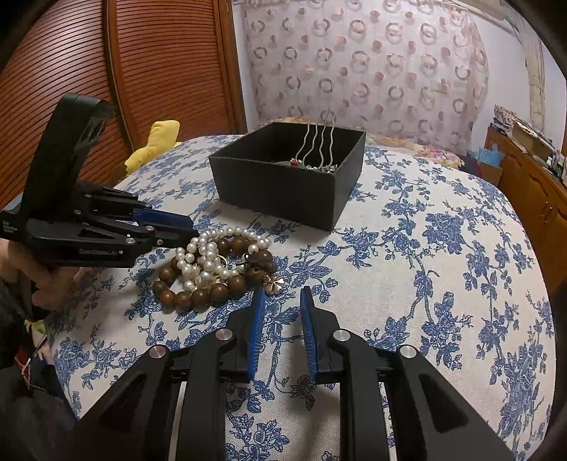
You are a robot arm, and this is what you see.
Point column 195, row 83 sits 88 cm from the camera.
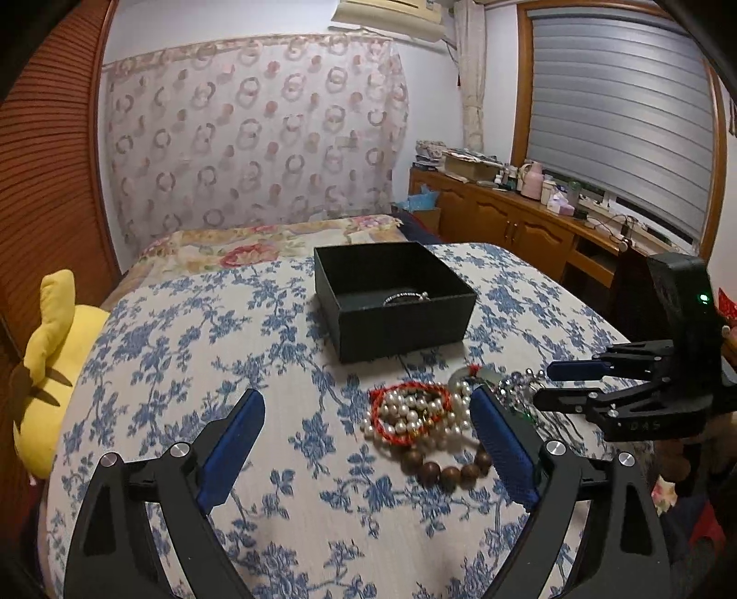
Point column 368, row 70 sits 156 cm from the camera.
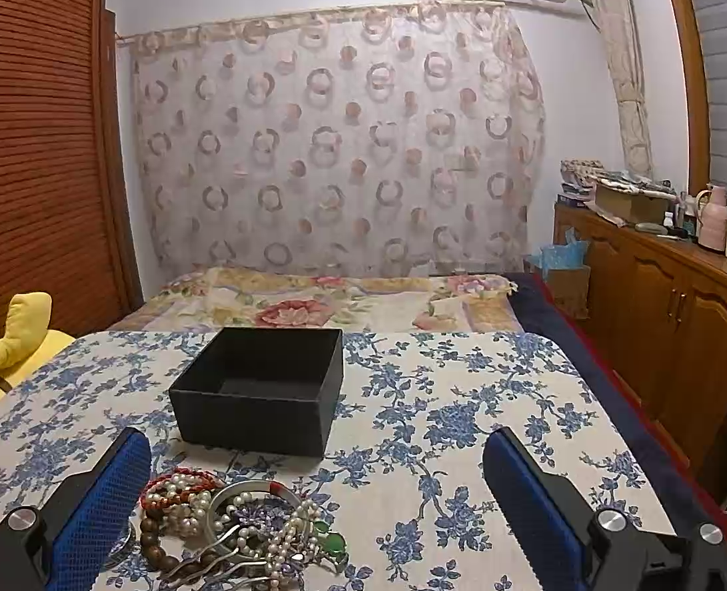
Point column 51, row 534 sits 5 cm from the camera.
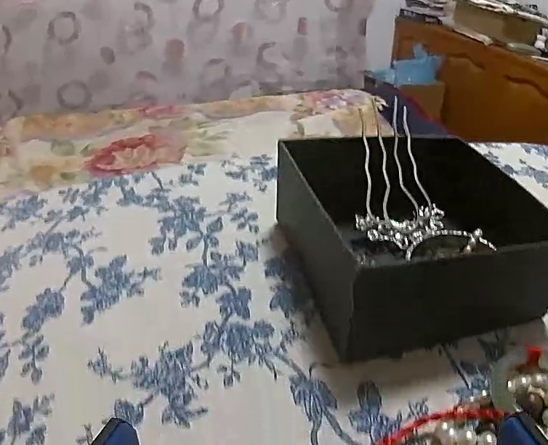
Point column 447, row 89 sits 187 cm from the camera.
